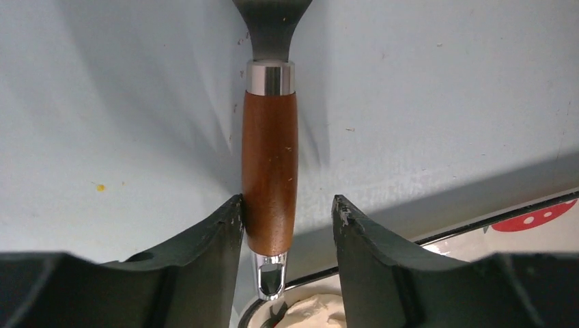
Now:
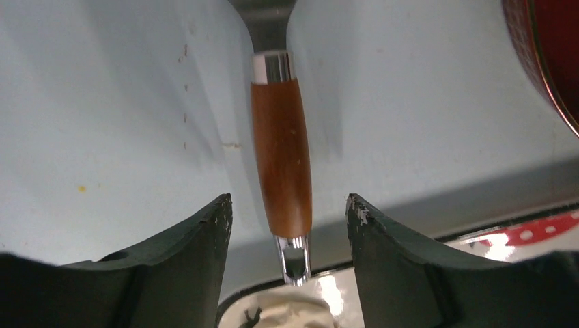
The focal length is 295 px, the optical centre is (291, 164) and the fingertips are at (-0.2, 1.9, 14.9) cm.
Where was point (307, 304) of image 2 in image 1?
[334, 295]
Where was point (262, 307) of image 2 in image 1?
[288, 302]
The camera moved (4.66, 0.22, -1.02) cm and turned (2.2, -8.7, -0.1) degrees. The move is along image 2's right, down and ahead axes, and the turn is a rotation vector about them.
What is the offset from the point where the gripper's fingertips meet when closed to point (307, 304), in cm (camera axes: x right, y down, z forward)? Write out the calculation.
In image 1: (334, 295)
Lens distortion: small
Corrected for the turn = (334, 295) rotated by (-2.2, 8.7, 0.1) degrees = (382, 314)
Disparity in x = 382 - 307 = 75 px
Pixels from centre = 382 - 291 = 91 px
Depth = (focal length * move right - pixels from centre * move ahead) / disparity = (295 * 4.66 - 91 * (-1.02)) / 75 = (1374.7 - (-92.82)) / 75 = 1467.52 / 75 = 19.6 cm
Right of the camera = (x - centre x) * depth / focal length = (307 - 291) * 19.6 / 295 = 1.1 cm
Down from the camera = (y - centre y) * depth / focal length = (304 - 164) * 19.6 / 295 = 9.3 cm
Offset = (right, down, depth) - fingertips = (1.1, 9.3, 19.6) - (-0.2, 1.9, 14.9) = (1.3, 7.4, 4.7) cm
Between the fingers? no
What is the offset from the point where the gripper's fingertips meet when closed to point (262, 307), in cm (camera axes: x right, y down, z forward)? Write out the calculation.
In image 1: (288, 302)
Lens distortion: small
Corrected for the turn = (288, 302) rotated by (-2.2, 8.7, 0.1) degrees = (333, 318)
Disparity in x = 333 - 262 = 71 px
Pixels from centre = 333 - 291 = 42 px
Depth = (focal length * move right - pixels from centre * move ahead) / disparity = (295 * 4.66 - 42 * (-1.02)) / 71 = (1374.7 - (-42.84)) / 71 = 1417.54 / 71 = 20.0 cm
Right of the camera = (x - centre x) * depth / focal length = (262 - 291) * 20.0 / 295 = -2.0 cm
Down from the camera = (y - centre y) * depth / focal length = (307 - 164) * 20.0 / 295 = 9.7 cm
Offset = (right, down, depth) - fingertips = (-2.0, 9.7, 20.0) - (-0.2, 1.9, 14.9) = (-1.8, 7.8, 5.1) cm
Between the fingers? no
